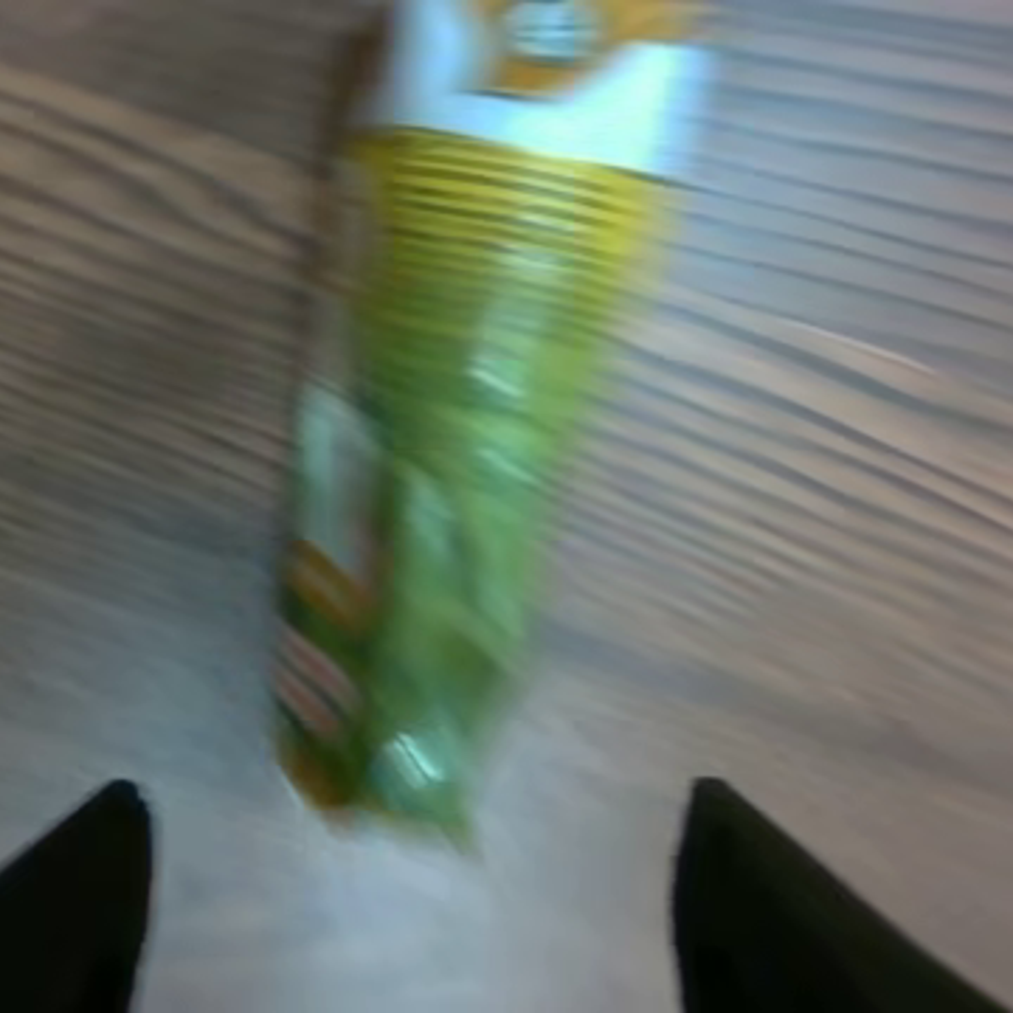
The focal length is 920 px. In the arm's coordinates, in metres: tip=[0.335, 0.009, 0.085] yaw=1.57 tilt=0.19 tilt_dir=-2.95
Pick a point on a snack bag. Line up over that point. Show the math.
Snack bag: pixel (510, 156)
Spot straight below the gripper: (401, 660)
Error right in the image ≈ 0.013 m
Error up in the image ≈ 0.070 m
Image right, in the arm's axes = (cos(yaw), sin(yaw)) = (cos(1.57), sin(1.57)) = (0.001, 1.000)
Image up, in the arm's axes = (-sin(yaw), cos(yaw)) = (-1.000, 0.001)
Move = error right × image right + error up × image up = 0.013 × (0.001, 1.000) + 0.070 × (-1.000, 0.001) = (-0.070, 0.013) m
Target = tip + move = (0.335, 0.009) + (-0.070, 0.013) = (0.265, 0.022) m
Length of the move = √((-0.070)² + 0.013²) = 0.071 m
Lined up to begin with (within 0.02 m)? 0.071 ≥ 0.02, so no
